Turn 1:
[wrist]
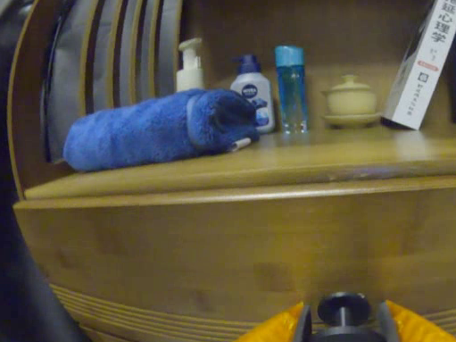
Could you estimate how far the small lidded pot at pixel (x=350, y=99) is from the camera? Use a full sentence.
In camera coordinates, the small lidded pot at pixel (x=350, y=99) has a depth of 331 mm.
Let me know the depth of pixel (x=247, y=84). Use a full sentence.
Relative to the camera, pixel (x=247, y=84) sits at a depth of 410 mm.
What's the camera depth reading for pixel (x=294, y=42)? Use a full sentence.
The depth of pixel (x=294, y=42) is 445 mm.
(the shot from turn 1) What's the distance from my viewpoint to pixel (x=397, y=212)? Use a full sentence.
The scene depth at pixel (x=397, y=212) is 118 mm.
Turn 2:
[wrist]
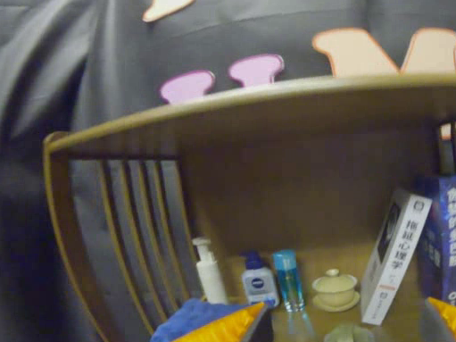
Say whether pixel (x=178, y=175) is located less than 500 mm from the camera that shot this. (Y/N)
N.
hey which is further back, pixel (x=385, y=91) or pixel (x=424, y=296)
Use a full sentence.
When pixel (x=385, y=91) and pixel (x=424, y=296) are compared by camera distance, the farther is pixel (x=424, y=296).
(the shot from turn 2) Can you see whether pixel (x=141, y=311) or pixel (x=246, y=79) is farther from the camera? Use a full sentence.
Depth comparison of pixel (x=141, y=311) and pixel (x=246, y=79): the farther is pixel (x=246, y=79).
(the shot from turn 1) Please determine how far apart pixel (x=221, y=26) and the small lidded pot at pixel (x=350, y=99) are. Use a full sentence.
Going straight from pixel (x=221, y=26) to the small lidded pot at pixel (x=350, y=99) covers 307 mm.
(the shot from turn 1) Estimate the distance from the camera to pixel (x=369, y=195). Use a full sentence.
Pixel (x=369, y=195) lies at roughly 121 mm from the camera.
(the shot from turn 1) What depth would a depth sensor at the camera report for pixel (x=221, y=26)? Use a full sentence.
The image puts pixel (x=221, y=26) at a depth of 482 mm.
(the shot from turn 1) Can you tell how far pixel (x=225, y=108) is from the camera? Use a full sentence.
Relative to the camera, pixel (x=225, y=108) sits at a depth of 247 mm.
